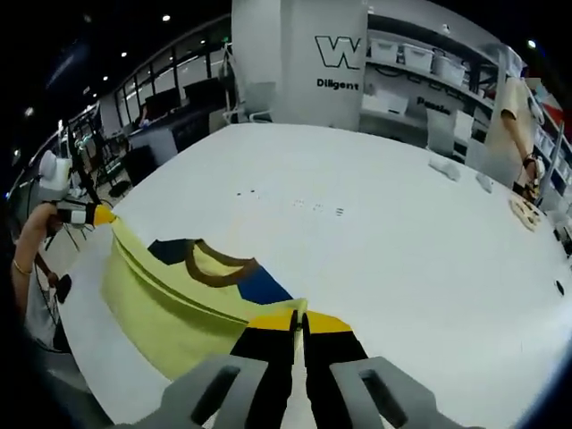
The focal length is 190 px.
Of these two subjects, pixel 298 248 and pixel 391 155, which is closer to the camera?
pixel 298 248

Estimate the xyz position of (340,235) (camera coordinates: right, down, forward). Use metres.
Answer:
(0.077, 0.020, 0.327)

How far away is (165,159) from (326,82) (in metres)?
2.19

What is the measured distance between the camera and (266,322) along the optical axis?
8.7 centimetres

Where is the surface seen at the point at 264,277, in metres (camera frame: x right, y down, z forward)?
(-0.046, 0.078, 0.265)

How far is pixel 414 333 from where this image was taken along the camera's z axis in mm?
191

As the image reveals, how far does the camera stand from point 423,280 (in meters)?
0.25

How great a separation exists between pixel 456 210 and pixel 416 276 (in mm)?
293

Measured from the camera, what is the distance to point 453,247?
0.29 meters

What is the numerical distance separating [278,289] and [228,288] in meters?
0.07

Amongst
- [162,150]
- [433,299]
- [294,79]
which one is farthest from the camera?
[294,79]

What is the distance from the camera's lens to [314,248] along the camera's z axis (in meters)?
0.31

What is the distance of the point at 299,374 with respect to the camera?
6.69 inches

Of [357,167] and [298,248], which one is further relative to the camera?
[357,167]

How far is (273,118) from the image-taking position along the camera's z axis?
186.0 cm

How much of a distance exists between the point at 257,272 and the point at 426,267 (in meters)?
0.28

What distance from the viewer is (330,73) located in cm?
175.6

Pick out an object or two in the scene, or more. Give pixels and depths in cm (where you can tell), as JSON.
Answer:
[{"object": "garment", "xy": [219, 264], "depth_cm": 28.1}, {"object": "table", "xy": [385, 231], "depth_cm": 33.0}, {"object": "yellow sheet", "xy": [165, 299]}]
